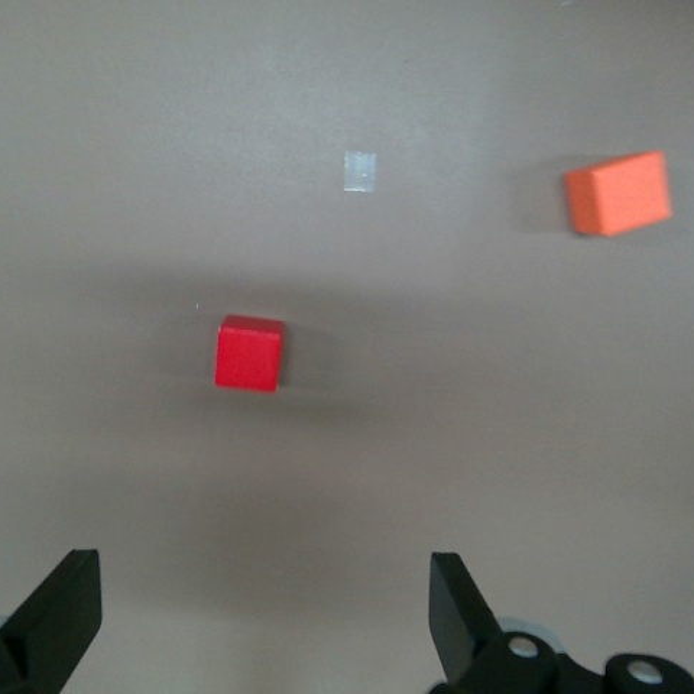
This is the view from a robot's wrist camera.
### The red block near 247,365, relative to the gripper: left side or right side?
left

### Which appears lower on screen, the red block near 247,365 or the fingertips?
the fingertips

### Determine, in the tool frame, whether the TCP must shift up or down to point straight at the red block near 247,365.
up

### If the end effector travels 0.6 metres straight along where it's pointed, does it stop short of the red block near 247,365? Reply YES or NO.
NO

